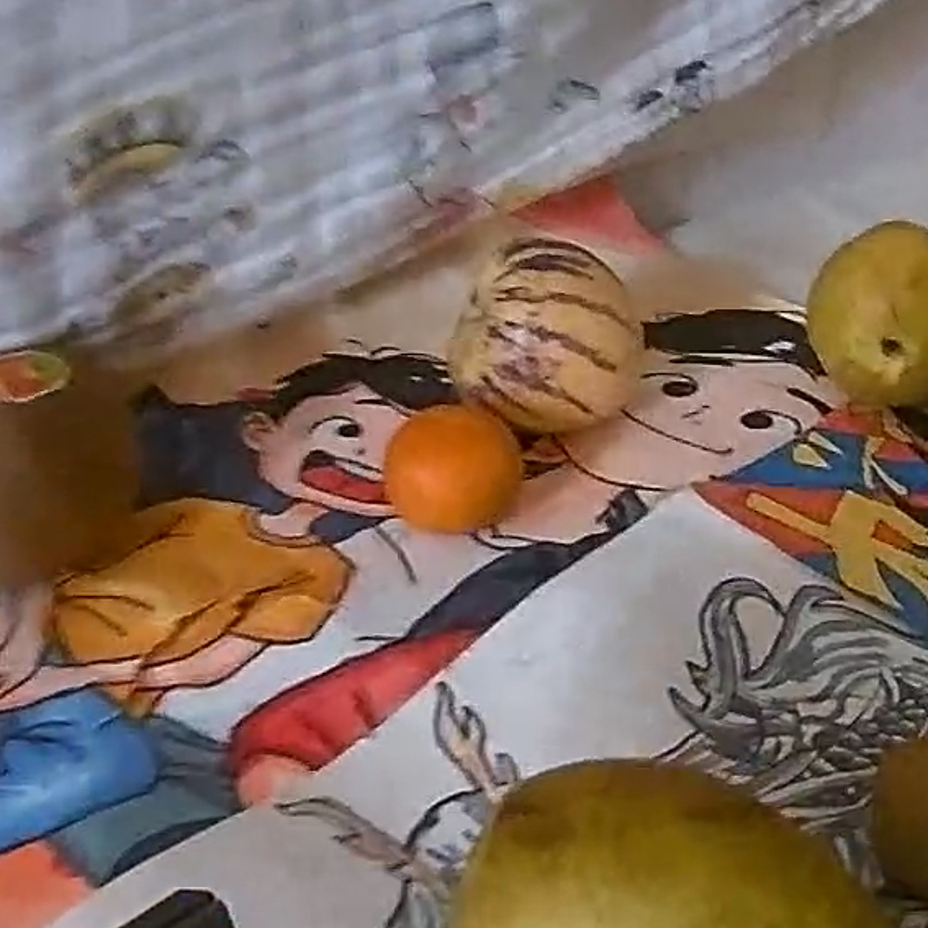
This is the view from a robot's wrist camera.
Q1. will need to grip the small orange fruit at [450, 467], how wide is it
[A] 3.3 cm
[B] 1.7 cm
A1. [A]

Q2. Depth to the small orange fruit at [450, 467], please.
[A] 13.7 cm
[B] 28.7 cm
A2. [B]

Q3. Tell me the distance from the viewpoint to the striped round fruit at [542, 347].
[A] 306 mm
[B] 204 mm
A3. [A]

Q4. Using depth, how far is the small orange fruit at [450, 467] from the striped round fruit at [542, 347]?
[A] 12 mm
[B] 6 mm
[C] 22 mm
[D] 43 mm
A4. [D]

